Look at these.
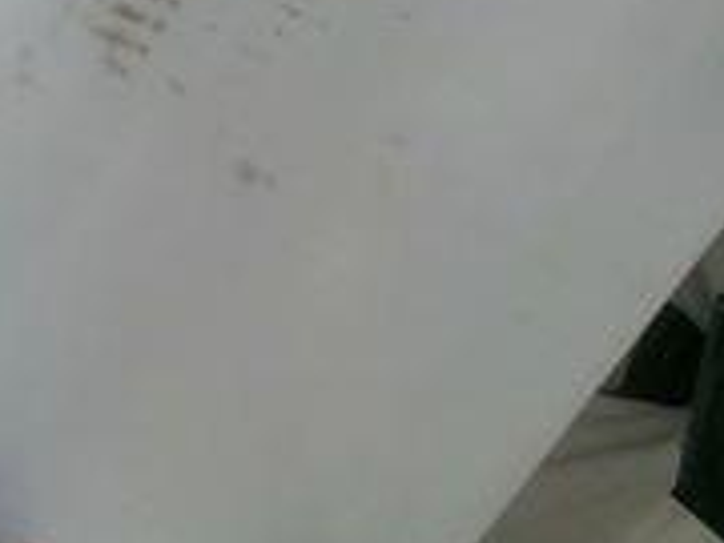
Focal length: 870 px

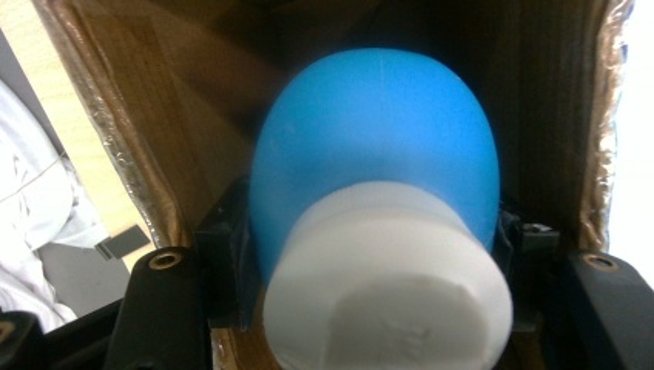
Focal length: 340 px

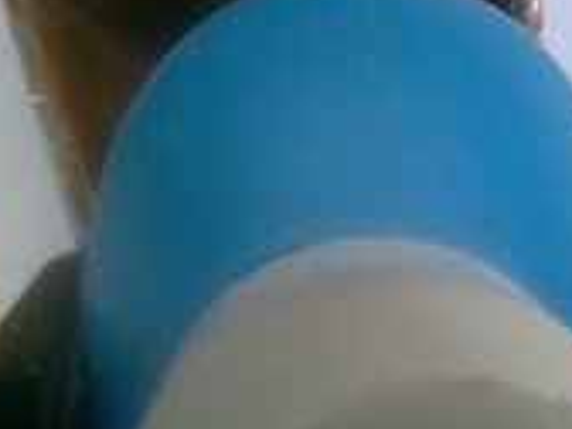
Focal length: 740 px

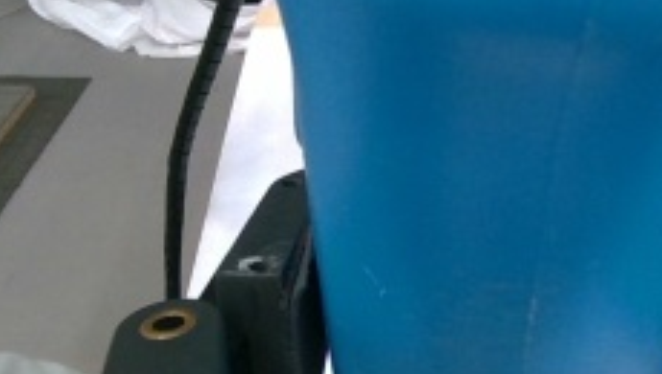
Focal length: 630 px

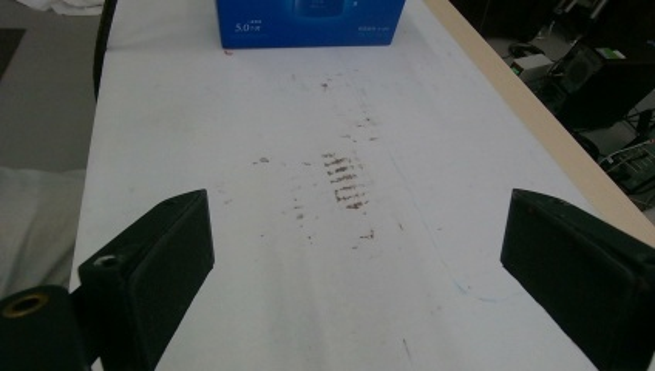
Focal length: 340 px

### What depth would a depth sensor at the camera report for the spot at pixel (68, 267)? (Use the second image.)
119.2 centimetres from the camera.

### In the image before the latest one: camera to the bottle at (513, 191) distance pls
That's 5.4 centimetres.

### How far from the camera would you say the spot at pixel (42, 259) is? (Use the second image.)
About 118.8 centimetres from the camera.

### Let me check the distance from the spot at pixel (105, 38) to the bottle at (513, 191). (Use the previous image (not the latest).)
Approximately 212.6 centimetres.

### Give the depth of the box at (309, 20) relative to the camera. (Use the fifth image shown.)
44.1 centimetres from the camera.

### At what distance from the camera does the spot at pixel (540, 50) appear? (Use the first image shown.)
Maybe 35.6 centimetres.

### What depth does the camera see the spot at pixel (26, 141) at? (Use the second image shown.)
96.9 centimetres or so.

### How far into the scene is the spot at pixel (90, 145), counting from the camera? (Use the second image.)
Its depth is about 27.4 centimetres.

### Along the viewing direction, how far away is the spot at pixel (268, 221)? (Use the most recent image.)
It's 30.5 centimetres away.

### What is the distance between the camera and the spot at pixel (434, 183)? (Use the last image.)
35.8 centimetres, roughly.

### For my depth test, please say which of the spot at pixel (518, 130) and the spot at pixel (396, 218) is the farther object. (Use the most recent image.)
The spot at pixel (518, 130) is farther.

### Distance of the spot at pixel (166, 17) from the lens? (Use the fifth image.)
It's about 47.0 centimetres away.

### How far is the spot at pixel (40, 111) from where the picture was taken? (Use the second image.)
The camera is 96.9 centimetres from the spot at pixel (40, 111).

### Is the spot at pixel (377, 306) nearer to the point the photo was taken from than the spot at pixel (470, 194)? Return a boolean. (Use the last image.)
True

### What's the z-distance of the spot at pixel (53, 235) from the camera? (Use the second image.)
The spot at pixel (53, 235) sits about 108.3 centimetres away.

